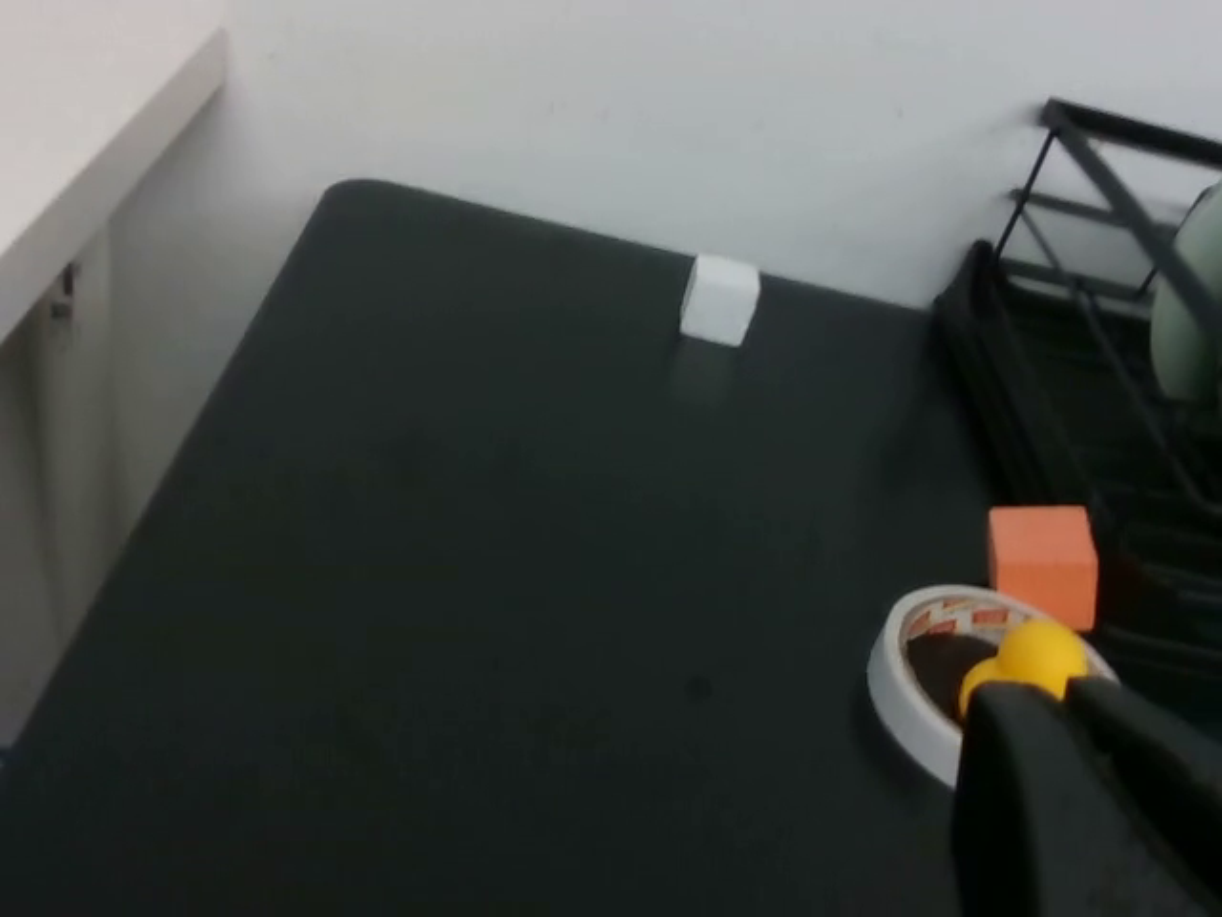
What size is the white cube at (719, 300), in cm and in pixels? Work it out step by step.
Physical size ~ 4.4 cm
Edges: (710, 341), (730, 260)
Apparent size = sqrt((730 - 710)**2 + (341 - 260)**2) = 83 px
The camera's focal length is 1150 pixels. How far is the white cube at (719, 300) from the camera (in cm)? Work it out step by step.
Distance = focal length * physical size / apparent size = 1150 * 4.4 / 83 = 61.0 cm
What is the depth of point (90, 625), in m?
0.375
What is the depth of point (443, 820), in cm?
34.7
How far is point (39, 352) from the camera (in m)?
0.692
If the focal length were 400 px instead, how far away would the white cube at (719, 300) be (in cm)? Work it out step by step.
Distance = focal length * physical size / apparent size = 400 * 4.4 / 83 = 21.2 cm
